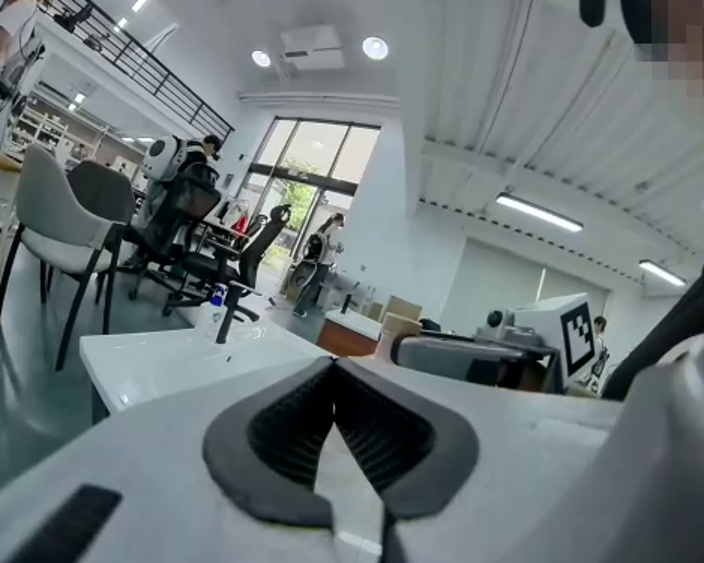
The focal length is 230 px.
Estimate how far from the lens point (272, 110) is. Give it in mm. Its depth is about 5368 mm.
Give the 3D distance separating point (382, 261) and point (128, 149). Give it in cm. I'd say 685.2 cm.
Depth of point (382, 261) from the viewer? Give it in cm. I'd say 436.7 cm.
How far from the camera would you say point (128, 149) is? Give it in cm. Its depth is about 355.2 cm.
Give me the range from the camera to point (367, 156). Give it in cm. It's roughly 489.4 cm from the lens.
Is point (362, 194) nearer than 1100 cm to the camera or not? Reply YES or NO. YES
